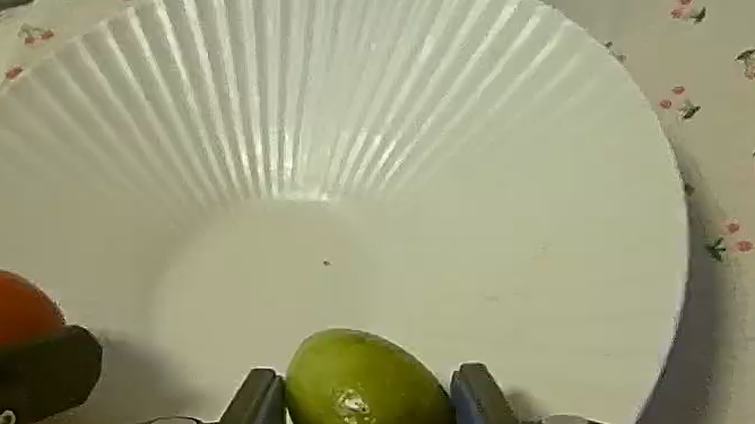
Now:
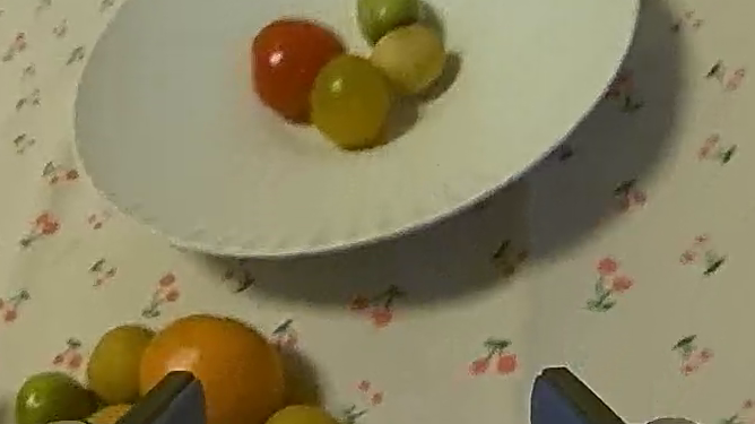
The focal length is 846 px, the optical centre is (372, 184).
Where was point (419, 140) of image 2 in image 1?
hidden
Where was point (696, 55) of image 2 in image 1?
[743, 297]
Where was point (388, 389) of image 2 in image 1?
out of view
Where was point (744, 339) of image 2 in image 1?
out of view
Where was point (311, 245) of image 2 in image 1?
out of view
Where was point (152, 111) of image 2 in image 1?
out of view
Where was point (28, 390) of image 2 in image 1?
out of view
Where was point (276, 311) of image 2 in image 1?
out of view
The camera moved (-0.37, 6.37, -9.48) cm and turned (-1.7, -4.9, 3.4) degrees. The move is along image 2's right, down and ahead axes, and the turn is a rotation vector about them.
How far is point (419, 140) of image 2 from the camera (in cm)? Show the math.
In image 1: hidden, so can't triangulate
Depth by eye ≈ 29.2 cm
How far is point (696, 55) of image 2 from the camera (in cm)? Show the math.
In image 1: (743, 297)
Lens distortion: too large to triangulate
Depth by eye ≈ 28.8 cm
